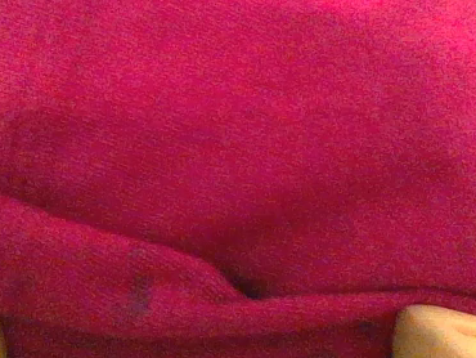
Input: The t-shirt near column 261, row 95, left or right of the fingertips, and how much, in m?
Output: The lateral offset of the t-shirt near column 261, row 95 from the gripper fingertips is 0.012 meters right.
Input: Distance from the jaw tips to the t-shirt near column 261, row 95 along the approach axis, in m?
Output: Looking down the gripper's axis, the fingertips are behind the t-shirt near column 261, row 95 by 0.021 meters.
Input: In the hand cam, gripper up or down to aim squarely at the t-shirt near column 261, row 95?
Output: Seen from the hand camera, aiming at the t-shirt near column 261, row 95 calls for a shift up.
